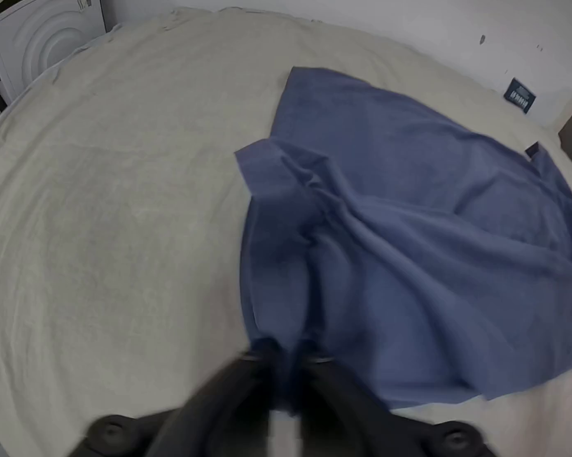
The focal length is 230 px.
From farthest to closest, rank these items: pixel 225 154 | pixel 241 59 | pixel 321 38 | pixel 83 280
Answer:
pixel 321 38 → pixel 241 59 → pixel 225 154 → pixel 83 280

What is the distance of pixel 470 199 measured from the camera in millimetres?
198

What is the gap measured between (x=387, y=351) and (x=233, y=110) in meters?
0.24

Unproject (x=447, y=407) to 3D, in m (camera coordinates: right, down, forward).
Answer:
(0.122, 0.134, 0.113)

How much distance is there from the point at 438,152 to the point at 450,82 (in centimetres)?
38.9

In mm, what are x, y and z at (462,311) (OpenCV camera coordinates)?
(134, 62, 138)

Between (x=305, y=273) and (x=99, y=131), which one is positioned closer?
(x=305, y=273)

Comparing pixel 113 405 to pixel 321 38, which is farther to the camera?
pixel 321 38

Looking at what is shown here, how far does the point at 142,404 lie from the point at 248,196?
143 millimetres

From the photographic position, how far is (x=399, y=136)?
23.2cm

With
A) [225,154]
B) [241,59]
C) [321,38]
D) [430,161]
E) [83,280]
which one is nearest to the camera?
[83,280]

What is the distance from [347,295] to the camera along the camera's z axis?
147 mm

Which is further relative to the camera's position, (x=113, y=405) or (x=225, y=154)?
(x=225, y=154)

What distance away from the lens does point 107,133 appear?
178 millimetres

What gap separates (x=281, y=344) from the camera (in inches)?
4.75

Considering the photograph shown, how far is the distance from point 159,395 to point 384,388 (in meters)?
0.14

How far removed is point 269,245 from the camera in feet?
0.52

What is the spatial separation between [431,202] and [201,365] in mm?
219

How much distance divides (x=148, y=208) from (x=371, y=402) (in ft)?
0.54

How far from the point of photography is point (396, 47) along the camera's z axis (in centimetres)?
50.7

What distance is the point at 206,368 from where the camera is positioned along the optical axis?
0.10m

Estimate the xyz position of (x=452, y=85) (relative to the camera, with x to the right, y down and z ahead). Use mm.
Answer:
(379, -333, 383)

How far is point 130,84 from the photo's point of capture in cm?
22.9
